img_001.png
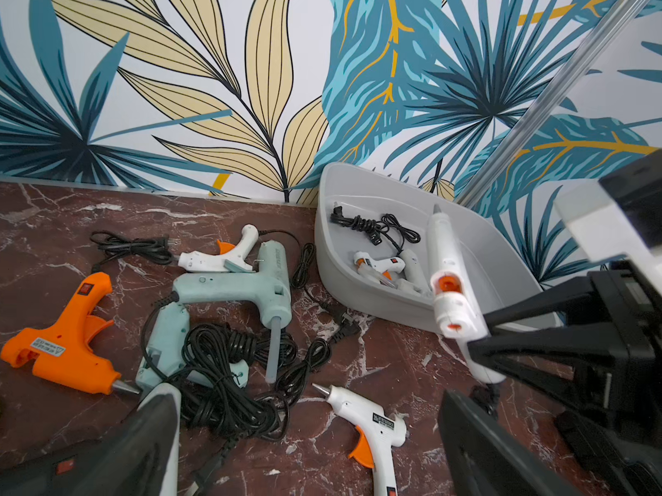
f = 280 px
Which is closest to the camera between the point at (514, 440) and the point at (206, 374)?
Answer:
The point at (514, 440)
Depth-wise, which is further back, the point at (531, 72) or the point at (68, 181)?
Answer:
The point at (531, 72)
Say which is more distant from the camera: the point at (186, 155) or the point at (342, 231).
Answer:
The point at (342, 231)
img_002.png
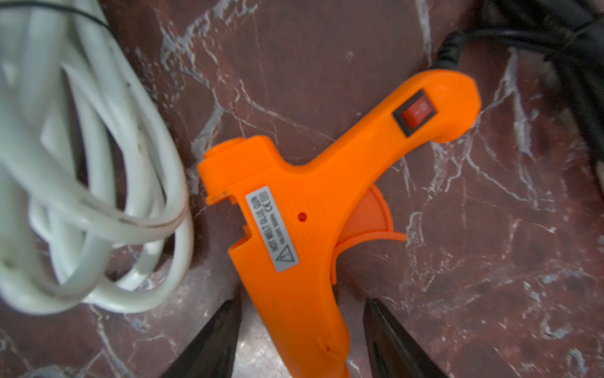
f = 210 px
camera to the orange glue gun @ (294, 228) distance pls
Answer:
About 77 mm
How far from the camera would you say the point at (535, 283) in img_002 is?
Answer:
About 110 mm
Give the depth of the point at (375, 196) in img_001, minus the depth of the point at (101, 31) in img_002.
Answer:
592 mm
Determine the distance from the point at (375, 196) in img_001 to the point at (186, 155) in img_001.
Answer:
About 410 mm
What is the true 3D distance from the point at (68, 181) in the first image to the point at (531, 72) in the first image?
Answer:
About 920 mm
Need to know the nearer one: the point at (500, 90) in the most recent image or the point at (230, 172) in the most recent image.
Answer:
The point at (230, 172) in the most recent image
